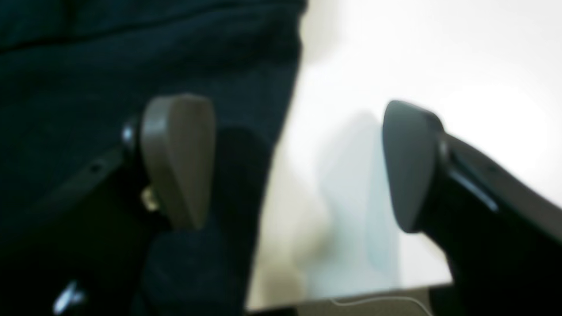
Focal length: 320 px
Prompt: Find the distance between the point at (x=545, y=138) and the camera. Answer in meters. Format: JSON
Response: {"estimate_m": 0.113}

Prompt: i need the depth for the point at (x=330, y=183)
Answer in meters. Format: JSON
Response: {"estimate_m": 0.122}

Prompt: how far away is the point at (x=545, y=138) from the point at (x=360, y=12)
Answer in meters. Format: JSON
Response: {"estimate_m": 0.086}

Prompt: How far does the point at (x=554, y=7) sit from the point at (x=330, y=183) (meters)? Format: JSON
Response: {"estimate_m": 0.112}

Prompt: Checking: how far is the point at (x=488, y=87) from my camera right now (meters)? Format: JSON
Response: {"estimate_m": 0.116}

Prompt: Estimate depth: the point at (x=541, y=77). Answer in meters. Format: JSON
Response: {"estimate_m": 0.114}

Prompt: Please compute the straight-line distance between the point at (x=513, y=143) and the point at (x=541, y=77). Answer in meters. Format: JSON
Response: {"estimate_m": 0.028}

